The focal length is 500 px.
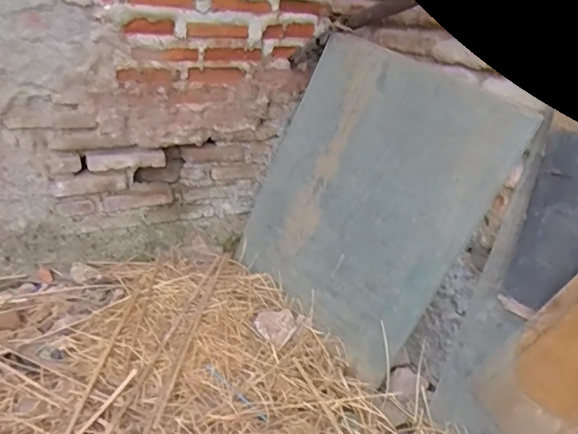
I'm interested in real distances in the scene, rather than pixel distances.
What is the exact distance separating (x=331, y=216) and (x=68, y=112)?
0.76m

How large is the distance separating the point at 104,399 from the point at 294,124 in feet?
2.92

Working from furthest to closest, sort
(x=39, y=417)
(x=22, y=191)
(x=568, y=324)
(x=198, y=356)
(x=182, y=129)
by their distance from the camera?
1. (x=182, y=129)
2. (x=22, y=191)
3. (x=198, y=356)
4. (x=39, y=417)
5. (x=568, y=324)

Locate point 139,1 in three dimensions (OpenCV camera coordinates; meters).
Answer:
(-0.385, -0.553, 1.284)

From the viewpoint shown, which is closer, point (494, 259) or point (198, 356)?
point (494, 259)

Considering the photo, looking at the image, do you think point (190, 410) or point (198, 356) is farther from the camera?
point (198, 356)

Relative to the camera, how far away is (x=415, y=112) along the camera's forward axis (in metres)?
1.17

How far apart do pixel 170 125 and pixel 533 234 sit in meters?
1.02

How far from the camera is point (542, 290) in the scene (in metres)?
0.97

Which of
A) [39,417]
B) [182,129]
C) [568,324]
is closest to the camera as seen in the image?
[568,324]

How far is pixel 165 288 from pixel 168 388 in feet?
1.15

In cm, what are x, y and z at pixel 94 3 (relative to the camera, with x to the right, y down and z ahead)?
(-48.1, -53.0, 123.8)

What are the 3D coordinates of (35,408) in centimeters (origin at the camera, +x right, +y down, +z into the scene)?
(-53.0, 39.9, 104.3)

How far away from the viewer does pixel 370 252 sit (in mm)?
1231

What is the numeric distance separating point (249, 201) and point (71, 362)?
75.3 centimetres

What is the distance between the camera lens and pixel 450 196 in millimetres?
1084

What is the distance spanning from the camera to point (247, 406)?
1100 mm

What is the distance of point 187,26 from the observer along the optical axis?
136.9 cm

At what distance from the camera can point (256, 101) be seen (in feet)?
4.85

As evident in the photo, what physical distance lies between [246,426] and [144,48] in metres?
0.99

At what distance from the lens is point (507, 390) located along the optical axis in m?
1.02

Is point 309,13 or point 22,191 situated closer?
point 22,191

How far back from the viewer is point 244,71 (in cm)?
148.4
